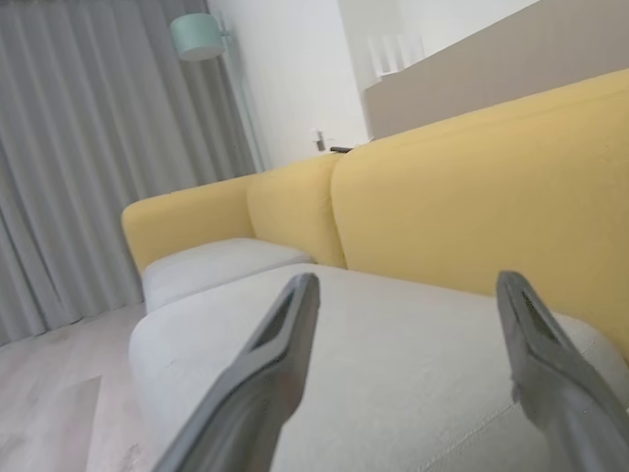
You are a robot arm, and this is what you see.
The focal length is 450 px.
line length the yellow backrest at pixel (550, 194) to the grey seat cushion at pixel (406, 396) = 1.3ft
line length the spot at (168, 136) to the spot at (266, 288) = 8.2ft
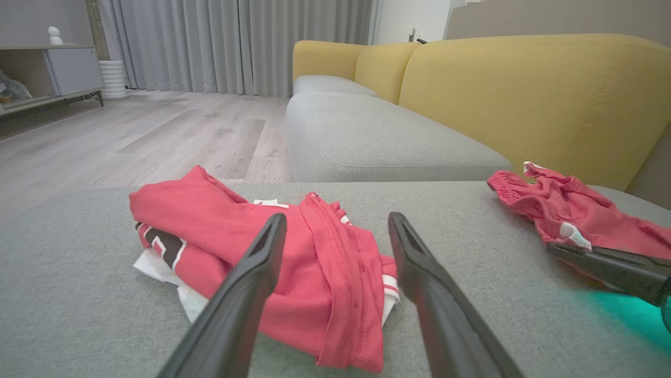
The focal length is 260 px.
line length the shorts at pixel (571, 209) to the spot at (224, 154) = 4.9ft
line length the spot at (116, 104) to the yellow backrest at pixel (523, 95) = 10.0ft
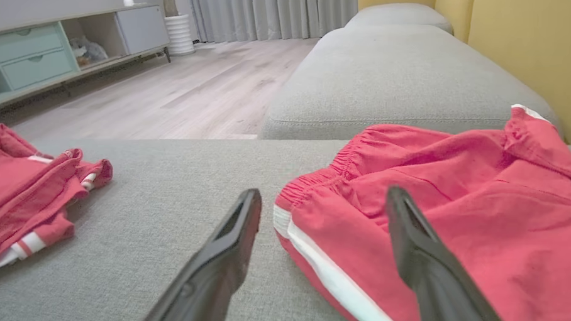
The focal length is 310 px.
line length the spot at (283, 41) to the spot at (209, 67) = 3.8ft
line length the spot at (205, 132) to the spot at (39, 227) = 4.0ft
